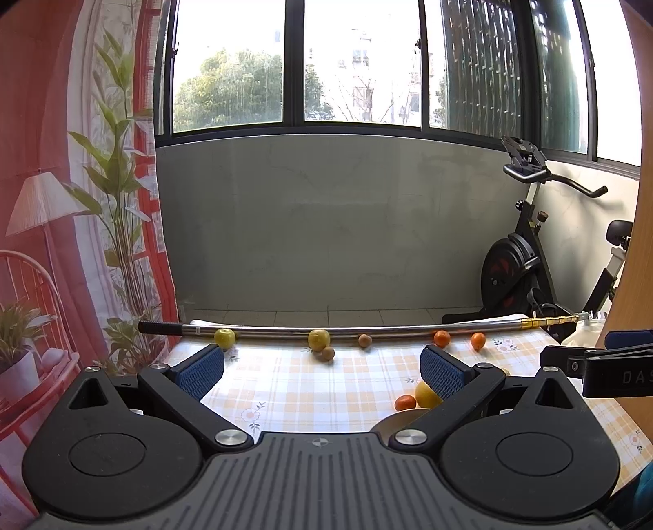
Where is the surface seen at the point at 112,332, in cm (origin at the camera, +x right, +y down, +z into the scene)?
(-62.7, 17.1, 75.6)

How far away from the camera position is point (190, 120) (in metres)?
1.48

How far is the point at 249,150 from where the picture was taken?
1.42 m

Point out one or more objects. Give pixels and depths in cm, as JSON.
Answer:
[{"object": "plate", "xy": [402, 418], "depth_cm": 42.0}]

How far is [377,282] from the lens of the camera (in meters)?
1.69

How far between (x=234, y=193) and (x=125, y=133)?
2.605 ft

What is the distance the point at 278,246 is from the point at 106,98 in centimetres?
113.3

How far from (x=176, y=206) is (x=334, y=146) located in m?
0.90

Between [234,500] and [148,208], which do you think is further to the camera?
[148,208]

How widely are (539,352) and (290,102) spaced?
1.57 metres

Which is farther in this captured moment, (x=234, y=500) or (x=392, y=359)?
(x=392, y=359)

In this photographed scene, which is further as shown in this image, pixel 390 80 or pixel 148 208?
pixel 390 80

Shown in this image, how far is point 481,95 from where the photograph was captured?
1.46 meters

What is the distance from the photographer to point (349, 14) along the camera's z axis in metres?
1.24

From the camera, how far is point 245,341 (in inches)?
25.62

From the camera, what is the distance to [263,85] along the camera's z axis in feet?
4.65

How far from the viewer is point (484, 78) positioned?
1404mm

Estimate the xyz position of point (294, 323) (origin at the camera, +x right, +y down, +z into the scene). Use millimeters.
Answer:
(-142, 258, 1631)
